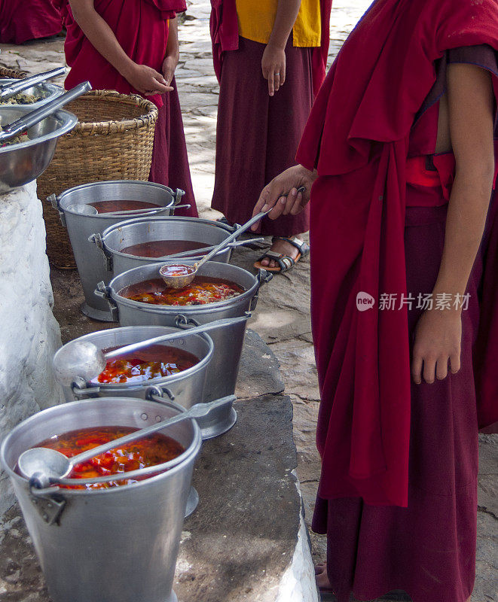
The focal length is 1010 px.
> In the real world, how wide is the sandal on foot? Give it in meters. Round it. Answer in a sentence.
The width across the sandal on foot works out to 0.1 meters.
> Quick question, how long is the wicker basket? Give it in meters. Round it. Answer in a sentence.
Measured along its longest side, the wicker basket is about 0.4 meters.
> For the metal ladle located at (62,465) and the sandal on foot, which is farther from the camera? Answer in a sentence.
In terms of distance to the camera, between the metal ladle located at (62,465) and the sandal on foot the larger belongs to the sandal on foot.
> Depth to the serving spoon with food located at (97,360), please. Give it in meters. Round it. Answer in a sentence.
From the viewpoint of this photo, the serving spoon with food located at (97,360) is 1.7 meters away.
> Whats the length of the serving spoon with food located at (97,360)
Give it in meters. Round it. Answer in a sentence.
The longest measurement of the serving spoon with food located at (97,360) is around 0.3 meters.
